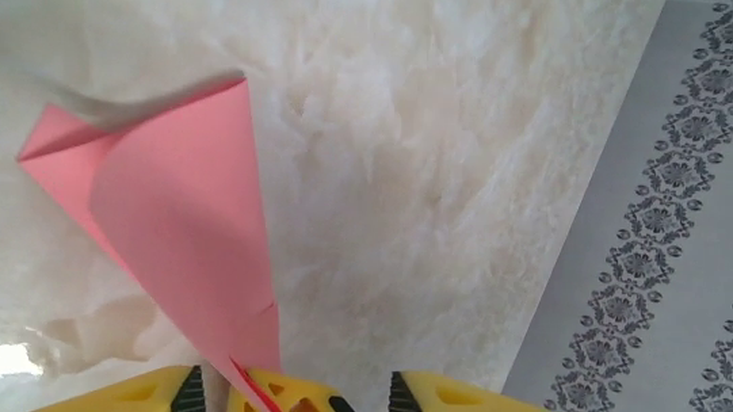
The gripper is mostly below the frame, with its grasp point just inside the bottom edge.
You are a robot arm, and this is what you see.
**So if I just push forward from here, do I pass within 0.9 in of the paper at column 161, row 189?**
no

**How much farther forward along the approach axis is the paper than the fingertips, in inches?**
3.5 in

